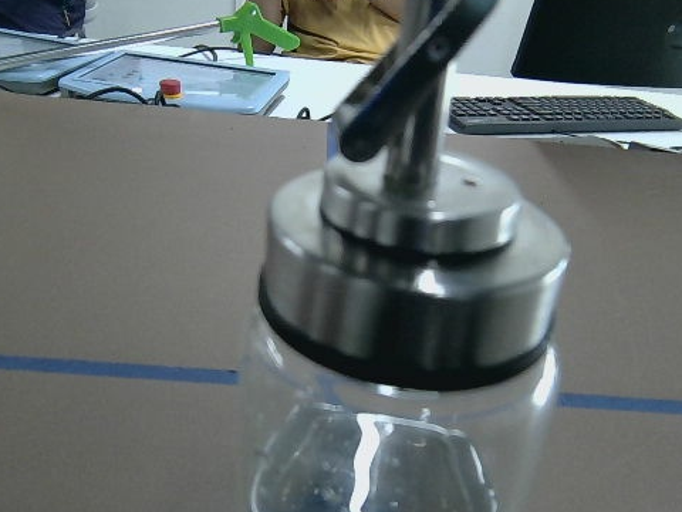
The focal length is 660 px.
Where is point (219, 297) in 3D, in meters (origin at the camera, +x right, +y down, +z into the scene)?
(-0.070, 0.024, 0.378)

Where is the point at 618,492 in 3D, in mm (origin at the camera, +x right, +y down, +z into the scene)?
(119, 102, 283)

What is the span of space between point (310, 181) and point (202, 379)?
0.725ft

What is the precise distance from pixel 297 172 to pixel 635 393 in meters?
0.313

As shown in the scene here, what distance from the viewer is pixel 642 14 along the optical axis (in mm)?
756

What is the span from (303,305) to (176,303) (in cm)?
28.1

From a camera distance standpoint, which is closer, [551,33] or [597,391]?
[597,391]

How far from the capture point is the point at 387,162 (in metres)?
0.107

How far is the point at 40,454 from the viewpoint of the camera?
26.5 cm

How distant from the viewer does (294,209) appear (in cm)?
10.8

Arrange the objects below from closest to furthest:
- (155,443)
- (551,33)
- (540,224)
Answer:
(540,224)
(155,443)
(551,33)

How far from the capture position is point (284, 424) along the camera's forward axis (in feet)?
0.503

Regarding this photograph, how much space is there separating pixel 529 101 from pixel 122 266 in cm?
90.9

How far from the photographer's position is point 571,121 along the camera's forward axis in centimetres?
106.0

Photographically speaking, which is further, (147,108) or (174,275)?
(147,108)

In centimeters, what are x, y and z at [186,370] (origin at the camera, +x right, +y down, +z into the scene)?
(-7.6, 5.6, 32.0)

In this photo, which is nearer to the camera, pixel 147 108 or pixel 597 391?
pixel 597 391

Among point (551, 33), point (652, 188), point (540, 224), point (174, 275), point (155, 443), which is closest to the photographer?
point (540, 224)

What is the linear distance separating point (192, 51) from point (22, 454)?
1037mm

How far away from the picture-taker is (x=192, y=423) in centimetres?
29.0

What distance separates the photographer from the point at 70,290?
1.206ft

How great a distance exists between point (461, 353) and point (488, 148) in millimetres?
582

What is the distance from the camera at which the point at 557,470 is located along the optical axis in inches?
11.46
